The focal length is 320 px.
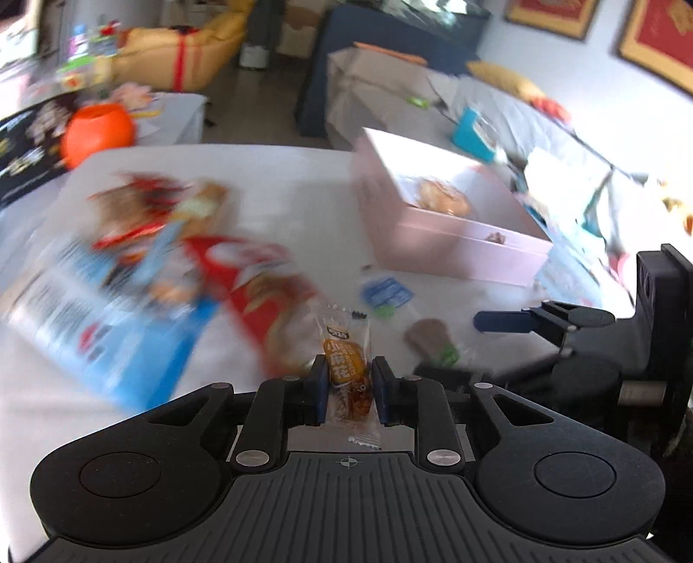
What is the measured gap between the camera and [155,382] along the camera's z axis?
6.06 inches

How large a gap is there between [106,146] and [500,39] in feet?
7.038

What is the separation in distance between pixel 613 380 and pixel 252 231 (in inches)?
11.74

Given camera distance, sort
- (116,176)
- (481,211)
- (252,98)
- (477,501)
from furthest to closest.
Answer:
1. (252,98)
2. (481,211)
3. (116,176)
4. (477,501)

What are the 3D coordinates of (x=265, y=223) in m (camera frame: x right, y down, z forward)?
(-0.078, -0.058, 0.294)

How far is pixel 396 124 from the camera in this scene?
3.525ft

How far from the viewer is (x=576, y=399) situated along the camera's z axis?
0.135 meters

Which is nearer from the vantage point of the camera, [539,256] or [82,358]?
[82,358]

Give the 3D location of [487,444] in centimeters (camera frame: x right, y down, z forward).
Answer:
(3.6, 4.1, 7.1)

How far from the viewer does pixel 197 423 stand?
0.068 meters

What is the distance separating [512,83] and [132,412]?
5.600 ft

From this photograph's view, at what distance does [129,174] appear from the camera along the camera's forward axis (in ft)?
0.961

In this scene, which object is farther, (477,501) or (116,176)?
(116,176)

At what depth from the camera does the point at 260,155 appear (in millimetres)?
392

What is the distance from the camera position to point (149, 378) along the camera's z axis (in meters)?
0.152

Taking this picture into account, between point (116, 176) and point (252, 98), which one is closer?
point (116, 176)

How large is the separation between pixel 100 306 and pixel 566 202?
1229 millimetres

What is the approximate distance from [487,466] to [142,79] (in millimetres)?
1898

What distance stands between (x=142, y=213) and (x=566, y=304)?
0.359 m

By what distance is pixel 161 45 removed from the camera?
1057 millimetres

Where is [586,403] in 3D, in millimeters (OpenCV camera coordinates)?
(131, 65, 134)

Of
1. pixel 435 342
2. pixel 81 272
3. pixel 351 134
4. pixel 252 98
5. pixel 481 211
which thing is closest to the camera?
pixel 81 272

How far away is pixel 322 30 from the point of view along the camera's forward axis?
149.3 centimetres
